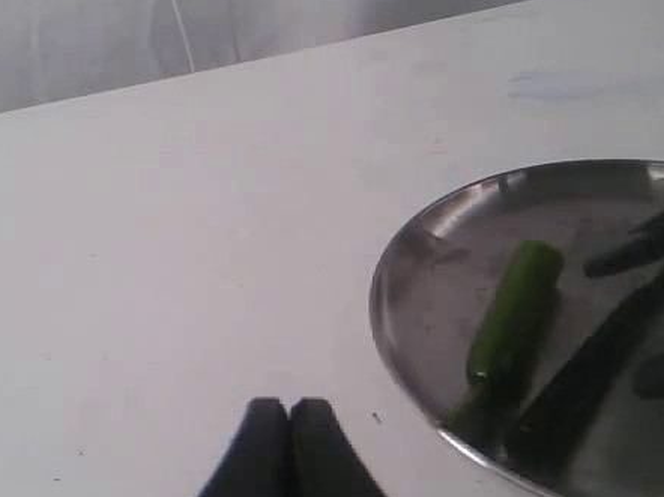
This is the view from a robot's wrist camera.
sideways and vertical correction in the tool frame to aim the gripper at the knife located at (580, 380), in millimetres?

right 126 mm; down 88 mm

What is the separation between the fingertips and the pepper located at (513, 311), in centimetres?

24.1 cm

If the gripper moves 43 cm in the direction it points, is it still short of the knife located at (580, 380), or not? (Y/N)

N

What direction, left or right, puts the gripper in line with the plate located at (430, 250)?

right

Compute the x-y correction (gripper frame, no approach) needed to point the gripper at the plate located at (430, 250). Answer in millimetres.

right 81 mm; down 65 mm

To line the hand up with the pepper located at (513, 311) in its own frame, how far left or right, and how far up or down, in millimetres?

right 105 mm; down 70 mm

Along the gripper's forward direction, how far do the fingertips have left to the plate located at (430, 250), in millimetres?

274 mm

